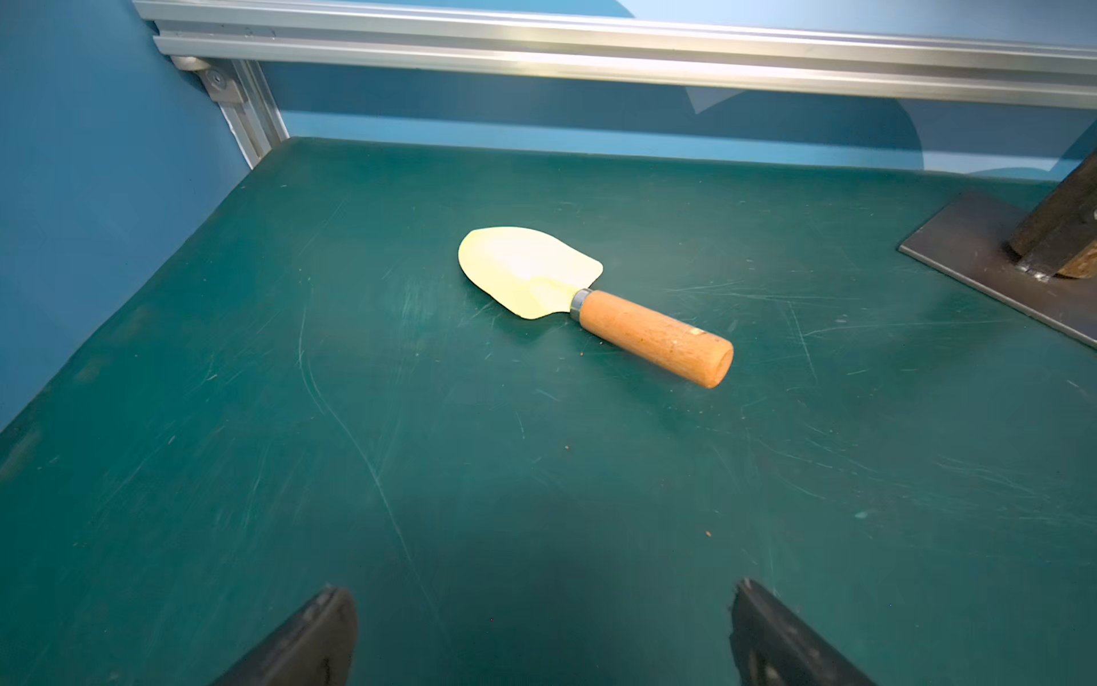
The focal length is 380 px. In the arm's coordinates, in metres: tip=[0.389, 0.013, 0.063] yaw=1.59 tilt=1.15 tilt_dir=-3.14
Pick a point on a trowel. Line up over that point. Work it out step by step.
Trowel: pixel (523, 265)
Spot straight below the gripper: (536, 623)
Gap right in the picture ≈ -0.010 m
Gap up in the picture ≈ 0.180 m
Picture right, in the arm's axes = (cos(yaw), sin(yaw)) = (cos(1.59), sin(1.59)) = (-0.019, 1.000)
Picture up, in the arm's axes = (-sin(yaw), cos(yaw)) = (-1.000, -0.019)
Move = gap right × picture right + gap up × picture up = -0.010 × (-0.019, 1.000) + 0.180 × (-1.000, -0.019) = (-0.180, -0.013) m
Goal = tip + move = (0.389, 0.013) + (-0.180, -0.013) = (0.209, 0.000) m
Length of the move = √((-0.180)² + (-0.013)²) = 0.180 m
Lined up to begin with (within 0.02 m)? 0.180 ≥ 0.02, so no
